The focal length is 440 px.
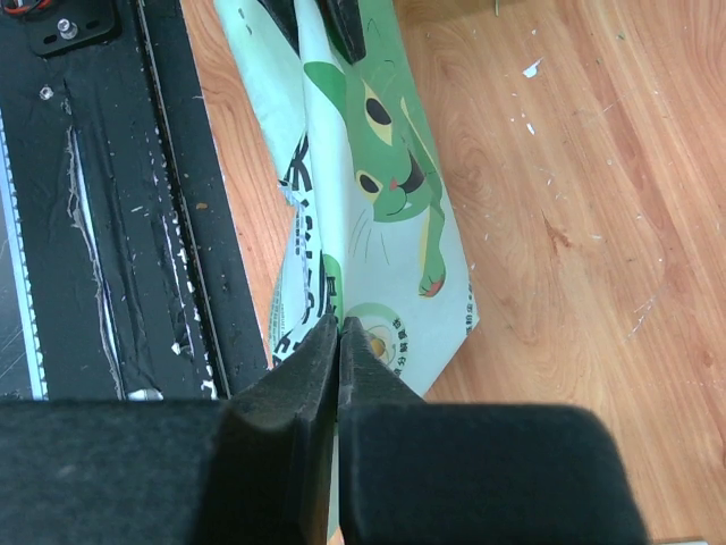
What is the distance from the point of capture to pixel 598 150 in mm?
285

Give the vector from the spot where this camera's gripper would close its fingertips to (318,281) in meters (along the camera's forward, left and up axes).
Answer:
(0.010, 0.008, 0.015)

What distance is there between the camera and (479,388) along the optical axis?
273 mm

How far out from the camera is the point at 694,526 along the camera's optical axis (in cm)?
25.0

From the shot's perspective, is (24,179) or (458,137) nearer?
(458,137)

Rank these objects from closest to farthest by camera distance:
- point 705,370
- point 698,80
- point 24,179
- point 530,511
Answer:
point 530,511, point 705,370, point 698,80, point 24,179

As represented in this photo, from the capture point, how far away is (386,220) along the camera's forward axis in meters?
0.15

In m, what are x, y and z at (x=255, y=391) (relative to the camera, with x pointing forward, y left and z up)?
(0.084, 0.020, -0.023)

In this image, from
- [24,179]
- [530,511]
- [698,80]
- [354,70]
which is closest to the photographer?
[530,511]

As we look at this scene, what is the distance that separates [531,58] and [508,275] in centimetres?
15.0

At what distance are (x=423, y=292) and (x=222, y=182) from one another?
22.0 cm

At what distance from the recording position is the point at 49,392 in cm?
30.1

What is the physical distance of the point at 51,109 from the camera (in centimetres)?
33.1

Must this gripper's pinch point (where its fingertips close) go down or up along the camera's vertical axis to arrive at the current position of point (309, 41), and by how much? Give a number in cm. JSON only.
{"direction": "up", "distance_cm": 8.6}

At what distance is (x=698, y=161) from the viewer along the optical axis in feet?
0.91

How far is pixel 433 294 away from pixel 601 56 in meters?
0.24

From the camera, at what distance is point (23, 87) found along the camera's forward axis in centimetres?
33.6

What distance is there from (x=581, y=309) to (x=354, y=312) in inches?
7.53

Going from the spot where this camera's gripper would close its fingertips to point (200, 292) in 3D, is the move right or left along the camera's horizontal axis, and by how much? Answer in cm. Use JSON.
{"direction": "left", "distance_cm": 10.7}

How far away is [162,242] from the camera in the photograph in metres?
0.31

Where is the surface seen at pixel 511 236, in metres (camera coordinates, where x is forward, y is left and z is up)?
(0.284, -0.097, 0.021)

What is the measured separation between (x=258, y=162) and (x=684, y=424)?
0.32 meters

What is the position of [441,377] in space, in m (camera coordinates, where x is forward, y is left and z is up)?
(0.277, -0.051, -0.068)

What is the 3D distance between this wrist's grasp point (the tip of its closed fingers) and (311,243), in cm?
3.5

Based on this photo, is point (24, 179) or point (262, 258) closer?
point (262, 258)

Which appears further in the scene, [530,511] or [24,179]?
[24,179]

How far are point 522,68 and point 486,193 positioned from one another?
0.300 ft
